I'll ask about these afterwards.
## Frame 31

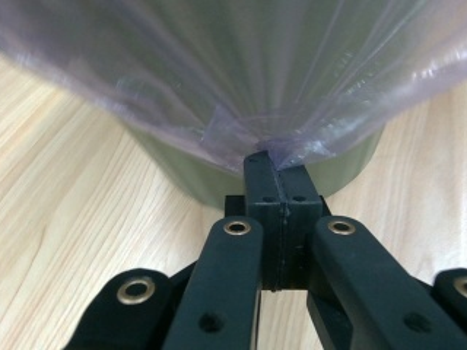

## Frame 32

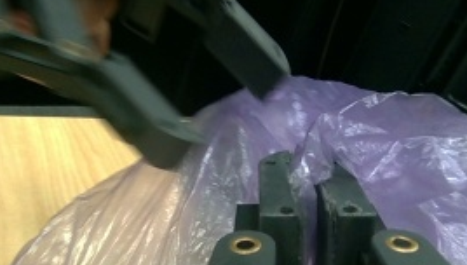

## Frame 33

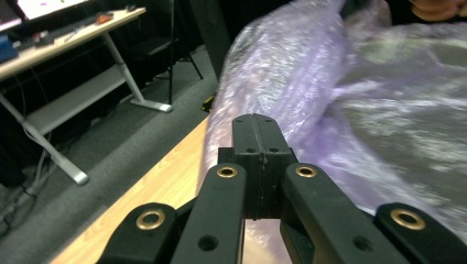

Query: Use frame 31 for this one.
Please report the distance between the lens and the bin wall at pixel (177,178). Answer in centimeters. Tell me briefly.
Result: 19.0 cm, roughly.
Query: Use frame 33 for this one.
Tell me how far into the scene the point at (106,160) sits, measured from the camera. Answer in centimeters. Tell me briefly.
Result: Maybe 160.0 cm.
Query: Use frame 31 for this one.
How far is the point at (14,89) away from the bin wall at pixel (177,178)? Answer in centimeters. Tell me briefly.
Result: roughly 26.0 cm
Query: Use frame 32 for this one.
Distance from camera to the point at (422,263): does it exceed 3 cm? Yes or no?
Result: Yes
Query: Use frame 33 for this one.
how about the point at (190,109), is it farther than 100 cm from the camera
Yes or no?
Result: Yes
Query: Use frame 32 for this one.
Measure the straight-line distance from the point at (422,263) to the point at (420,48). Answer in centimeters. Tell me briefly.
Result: It comes to 156.4 cm.
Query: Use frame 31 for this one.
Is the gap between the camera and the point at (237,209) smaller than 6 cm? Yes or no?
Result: No
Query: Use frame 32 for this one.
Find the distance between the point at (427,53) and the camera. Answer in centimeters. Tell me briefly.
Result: Its depth is about 141.1 cm.
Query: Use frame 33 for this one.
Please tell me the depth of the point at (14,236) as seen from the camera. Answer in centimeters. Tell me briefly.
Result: That's 125.6 cm.
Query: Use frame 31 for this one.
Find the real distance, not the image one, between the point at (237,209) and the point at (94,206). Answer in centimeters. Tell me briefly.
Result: That's roughly 15.7 cm.
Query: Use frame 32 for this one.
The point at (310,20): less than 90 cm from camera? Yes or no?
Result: No
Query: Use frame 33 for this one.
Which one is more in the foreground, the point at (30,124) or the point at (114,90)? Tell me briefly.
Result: The point at (30,124) is the nearer one.
